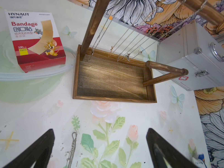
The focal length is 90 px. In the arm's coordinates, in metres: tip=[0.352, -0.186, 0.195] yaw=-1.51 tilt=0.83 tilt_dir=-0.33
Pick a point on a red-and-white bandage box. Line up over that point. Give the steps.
Red-and-white bandage box: at (35, 42)
Going straight down, the gripper lands at: (75, 119)
Gap right in the picture ≈ -0.114 m
Gap up in the picture ≈ 0.172 m
Picture right, in the arm's axes = (cos(yaw), sin(yaw)) = (cos(-1.51), sin(-1.51)) = (0.061, -0.998)
Picture up, in the arm's axes = (-sin(yaw), cos(yaw)) = (0.998, 0.061)
Move = gap right * picture right + gap up * picture up = -0.114 * (0.061, -0.998) + 0.172 * (0.998, 0.061) = (0.165, 0.124) m
Target = tip + move = (0.352, -0.186) + (0.165, 0.124) = (0.517, -0.062) m
Length of the move = sqrt(0.165^2 + 0.124^2) = 0.206 m
Lined up already (within 0.02 m)? 0.206 >= 0.02, so no
